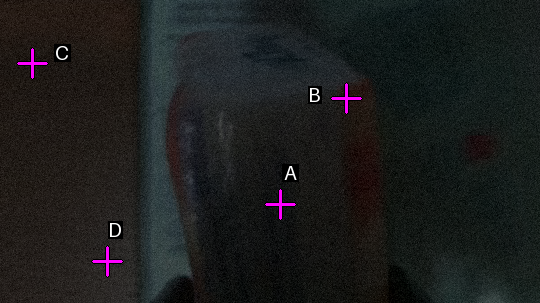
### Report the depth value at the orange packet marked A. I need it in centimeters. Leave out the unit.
7.7

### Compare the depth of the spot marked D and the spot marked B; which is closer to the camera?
spot marked B

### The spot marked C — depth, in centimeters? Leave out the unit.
16.6

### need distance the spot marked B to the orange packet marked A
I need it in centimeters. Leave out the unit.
1.6

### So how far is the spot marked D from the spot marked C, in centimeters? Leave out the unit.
6.1

